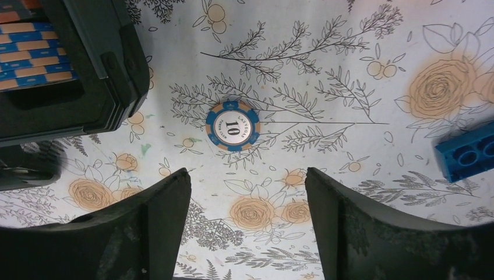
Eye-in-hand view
the poker chip at 232,119 aperture needed ... 1.6 inches
the poker chip at 232,119 distance from viewpoint ... 7.1 inches
